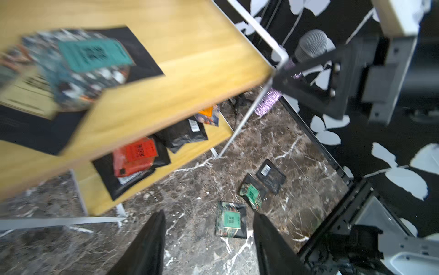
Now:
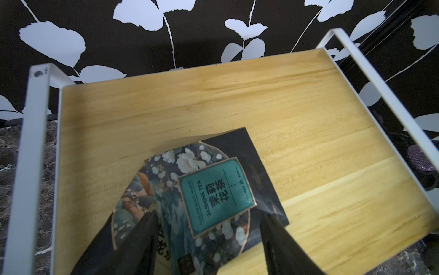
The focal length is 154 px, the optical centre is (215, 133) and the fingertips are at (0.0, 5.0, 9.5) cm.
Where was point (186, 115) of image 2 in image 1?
[68, 16]
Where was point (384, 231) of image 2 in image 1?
[235, 76]
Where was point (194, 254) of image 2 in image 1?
[71, 81]
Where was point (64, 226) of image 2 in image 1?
out of view
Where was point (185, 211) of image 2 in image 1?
[63, 59]
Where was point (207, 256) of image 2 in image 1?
[86, 85]
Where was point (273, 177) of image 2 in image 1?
[150, 50]
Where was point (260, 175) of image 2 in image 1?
[138, 48]
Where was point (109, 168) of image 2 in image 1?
out of view
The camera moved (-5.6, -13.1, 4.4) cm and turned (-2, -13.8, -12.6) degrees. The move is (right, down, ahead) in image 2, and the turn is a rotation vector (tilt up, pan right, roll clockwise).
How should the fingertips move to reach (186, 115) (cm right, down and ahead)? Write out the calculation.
Same point in image 1: (68, 16)
Lens distortion: small
Corrected for the turn = (68, 16) rotated by (2, 13.8, 12.6) degrees = (147, 4)
Shift in y = 4 − 115 = -111 px
Pixels from centre = 4 − 133 = -129 px
Depth = (focal length × move down − pixels from centre × move ahead) ÷ shift = (154 × (-13.1) − (-129) × 4.4) ÷ (-111) = (-2017.4 − (-567.6)) ÷ (-111) = -1449.8 ÷ (-111) = 13.1 cm
Right of the camera = (x − centre x) × depth ÷ focal length = (186 − 215) × 13.1 ÷ 154 = -2.5 cm
Down from the camera = (y − centre y) × depth ÷ focal length = (115 − 133) × 13.1 ÷ 154 = -1.5 cm
From the fingertips = (right, down, depth) − fingertips = (-2.5, -1.5, 13.1) − (0.0, 5.0, 9.5) = (-2.5, -6.5, 3.6) cm
Would closing now pinch that exact spot? no
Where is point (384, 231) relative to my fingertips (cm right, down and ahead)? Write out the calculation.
Same point in image 1: (235, 76)
Lens distortion: small
Corrected for the turn = (235, 76) rotated by (2, 13.8, 12.6) degrees = (289, 76)
Shift in y = 76 − 231 = -155 px
Pixels from centre = 76 − 133 = -57 px
Depth = (focal length × move down − pixels from centre × move ahead) ÷ shift = (154 × (-13.1) − (-57) × 4.4) ÷ (-155) = (-2017.4 − (-250.8)) ÷ (-155) = -1766.6 ÷ (-155) = 11.4 cm
Right of the camera ≈ 12.5 cm
Down from the camera ≈ 6.8 cm
From the fingertips = (right, down, depth) − fingertips = (12.5, 6.8, 11.4) − (0.0, 5.0, 9.5) = (12.5, 1.8, 1.9) cm
Would closing now pinch that exact spot? no
